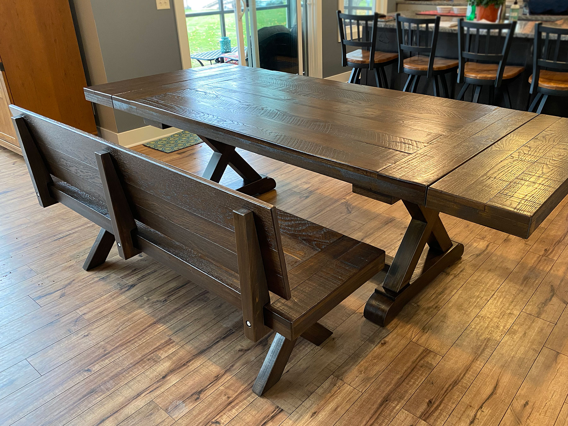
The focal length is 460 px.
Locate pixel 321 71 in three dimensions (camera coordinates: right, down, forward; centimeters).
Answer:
(43, -163, 526)

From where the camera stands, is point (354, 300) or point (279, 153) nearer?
point (279, 153)

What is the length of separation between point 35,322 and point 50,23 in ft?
8.08

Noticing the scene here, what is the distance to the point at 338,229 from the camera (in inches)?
96.6

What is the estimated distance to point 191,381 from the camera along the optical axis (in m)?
1.55

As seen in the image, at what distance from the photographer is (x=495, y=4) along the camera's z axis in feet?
11.9

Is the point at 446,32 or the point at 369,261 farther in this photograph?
the point at 446,32

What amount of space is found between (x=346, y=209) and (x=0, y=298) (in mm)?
1790

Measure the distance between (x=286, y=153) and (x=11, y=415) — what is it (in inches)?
47.7

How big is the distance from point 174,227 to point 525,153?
1118 mm

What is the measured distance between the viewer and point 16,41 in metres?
3.22

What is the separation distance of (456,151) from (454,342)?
712mm

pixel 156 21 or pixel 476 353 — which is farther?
pixel 156 21

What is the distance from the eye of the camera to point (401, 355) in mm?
1633

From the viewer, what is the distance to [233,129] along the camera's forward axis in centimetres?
172

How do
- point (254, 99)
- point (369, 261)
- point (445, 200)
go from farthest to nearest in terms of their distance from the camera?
point (254, 99) > point (369, 261) > point (445, 200)

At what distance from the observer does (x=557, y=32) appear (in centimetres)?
268

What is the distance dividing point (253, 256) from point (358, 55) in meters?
3.28

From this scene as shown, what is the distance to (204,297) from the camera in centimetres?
197

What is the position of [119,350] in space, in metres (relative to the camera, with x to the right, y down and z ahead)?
(-0.61, 0.51, 1.69)

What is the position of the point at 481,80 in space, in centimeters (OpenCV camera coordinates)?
(137, -92, 317)

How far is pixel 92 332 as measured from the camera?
70.1 inches

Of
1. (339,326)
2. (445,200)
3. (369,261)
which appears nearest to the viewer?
(445,200)
